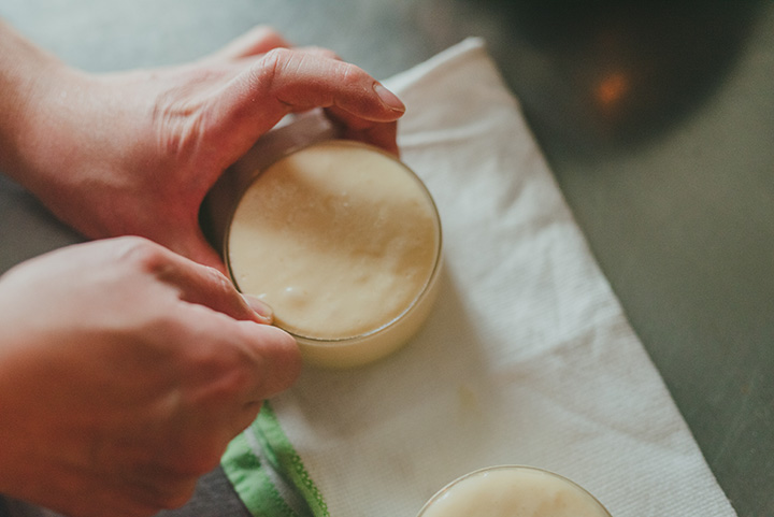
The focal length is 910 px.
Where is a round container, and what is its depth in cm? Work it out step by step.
Position in the image: (339, 249)
Edges: (285, 155), (395, 348)
Size in pixels = sqrt((395 - 285)**2 + (348 - 155)**2) = 222 px
Actual size ~ 8.3 cm
Depth = focal length * actual size / size in pixels = 910 * 8.3 / 222 = 34.0 cm
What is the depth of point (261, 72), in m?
0.336
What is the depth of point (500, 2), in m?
0.451
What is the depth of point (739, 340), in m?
0.363
